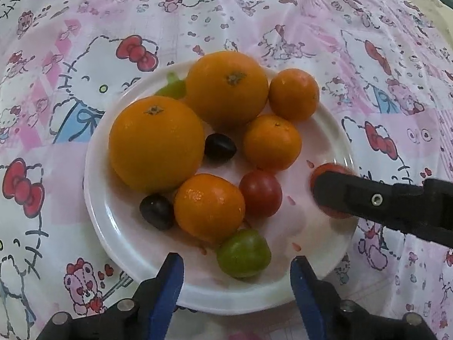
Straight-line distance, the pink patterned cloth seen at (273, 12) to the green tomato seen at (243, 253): 29.5 centimeters.
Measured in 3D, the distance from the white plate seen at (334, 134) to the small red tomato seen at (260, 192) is 9.1 centimeters.
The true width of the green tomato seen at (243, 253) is 3.2 centimeters.
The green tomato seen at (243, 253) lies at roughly 13.4 centimeters from the camera.
